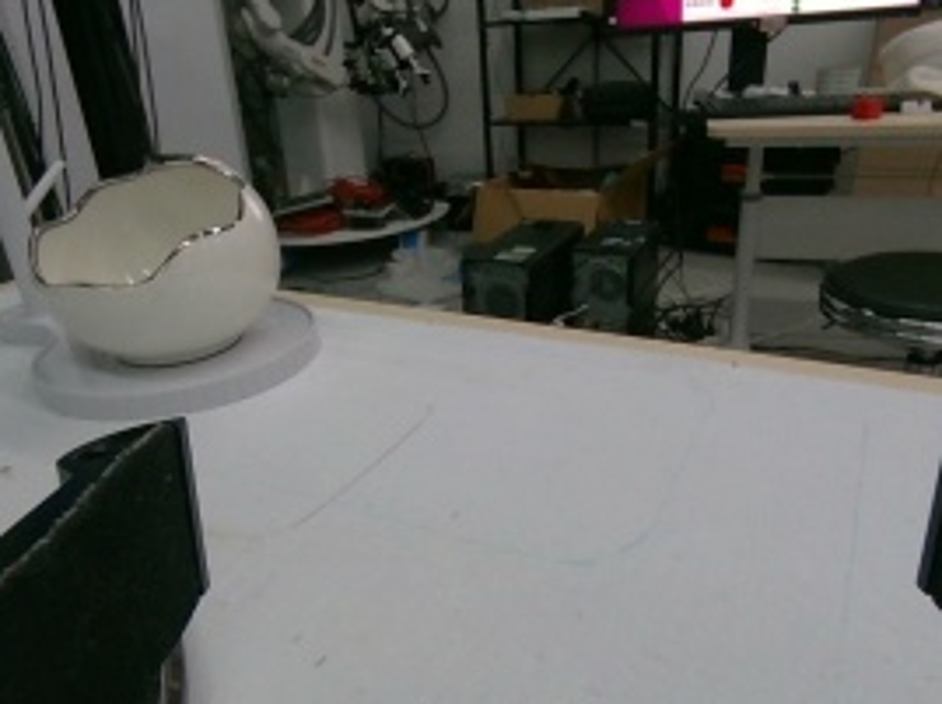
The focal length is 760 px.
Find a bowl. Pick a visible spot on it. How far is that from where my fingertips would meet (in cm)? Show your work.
Where the fingertips would meet: pixel (538, 460), depth: about 11.2 cm
Bowl: pixel (155, 274), depth: about 38.9 cm
Forward = object depth - fingertip depth = 38.9 - 11.2 = 27.7 cm
Right of the fingertips: about -17.4 cm
Down from the fingertips: about -7.9 cm
Straight-line distance = sqrt(forward^2 + right^2 + down^2) = sqrt(27.7^2 + (-17.4)^2 + (-7.9)^2) = 33.7 cm
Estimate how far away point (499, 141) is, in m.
3.412
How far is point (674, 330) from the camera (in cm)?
212.9
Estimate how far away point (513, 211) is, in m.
2.820
